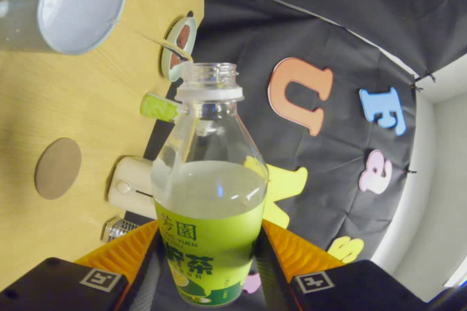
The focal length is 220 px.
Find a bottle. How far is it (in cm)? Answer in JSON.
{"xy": [208, 172], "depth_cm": 9.6}
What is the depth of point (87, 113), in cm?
35.9
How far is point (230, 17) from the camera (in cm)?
74.4
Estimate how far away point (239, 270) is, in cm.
11.1
